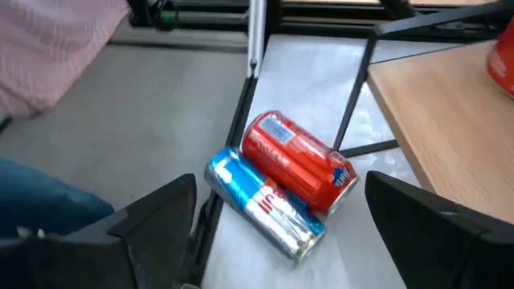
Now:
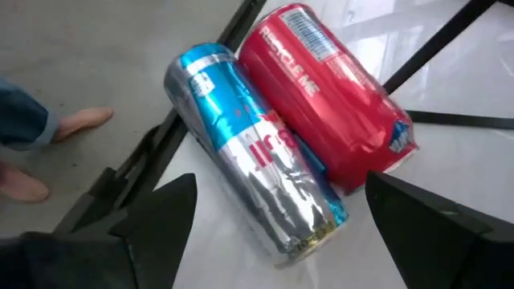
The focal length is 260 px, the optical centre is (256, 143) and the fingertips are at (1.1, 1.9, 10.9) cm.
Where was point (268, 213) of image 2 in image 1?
[279, 239]
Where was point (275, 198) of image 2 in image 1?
[281, 229]
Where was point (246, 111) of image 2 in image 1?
[253, 183]
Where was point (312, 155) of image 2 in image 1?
[297, 198]
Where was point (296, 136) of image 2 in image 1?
[286, 189]
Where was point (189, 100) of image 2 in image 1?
[220, 185]
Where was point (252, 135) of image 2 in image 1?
[260, 196]
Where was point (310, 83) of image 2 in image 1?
[284, 157]
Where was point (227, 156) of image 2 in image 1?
[248, 211]
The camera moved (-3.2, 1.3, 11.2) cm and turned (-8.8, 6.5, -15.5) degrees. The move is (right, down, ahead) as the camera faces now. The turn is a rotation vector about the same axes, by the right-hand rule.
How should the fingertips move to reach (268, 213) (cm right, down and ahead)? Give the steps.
Match in image 1: (279, 239)
Lens distortion: small
Corrected for the turn = (279, 239) rotated by (8.8, -6.5, 15.5) degrees = (229, 195)
Parallax in x = 229 - 268 = -39 px
Pixels from centre = 229 - 256 = -27 px
Depth = (focal length * move right - pixels from centre * move ahead) / parallax = (260 * (-3.2) - (-27) * 11.2) / (-39) = (-832 - (-302.4)) / (-39) = -529.6 / (-39) = 13.6 cm
Right of the camera = (x - centre x) * depth / focal length = (268 - 256) * 13.6 / 260 = 0.6 cm
Down from the camera = (y - centre y) * depth / focal length = (213 - 143) * 13.6 / 260 = 3.7 cm
From the fingertips = (right, down, depth) - fingertips = (0.6, 3.7, 13.6) - (1.1, 1.9, 10.9) = (-0.5, 1.8, 2.7) cm
Would closing now pinch that exact spot? no
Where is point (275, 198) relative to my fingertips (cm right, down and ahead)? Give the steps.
Match in image 1: (281, 229)
Lens distortion: small
Corrected for the turn = (281, 229) rotated by (8.8, -6.5, 15.5) degrees = (234, 186)
Parallax in x = 234 - 275 = -41 px
Pixels from centre = 234 - 256 = -22 px
Depth = (focal length * move right - pixels from centre * move ahead) / parallax = (260 * (-3.2) - (-22) * 11.2) / (-41) = (-832 - (-246.4)) / (-41) = -585.6 / (-41) = 14.3 cm
Right of the camera = (x - centre x) * depth / focal length = (275 - 256) * 14.3 / 260 = 1.0 cm
Down from the camera = (y - centre y) * depth / focal length = (198 - 143) * 14.3 / 260 = 3.0 cm
From the fingertips = (right, down, depth) - fingertips = (1.0, 3.0, 14.3) - (1.1, 1.9, 10.9) = (-0.1, 1.1, 3.4) cm
Would closing now pinch that exact spot? no
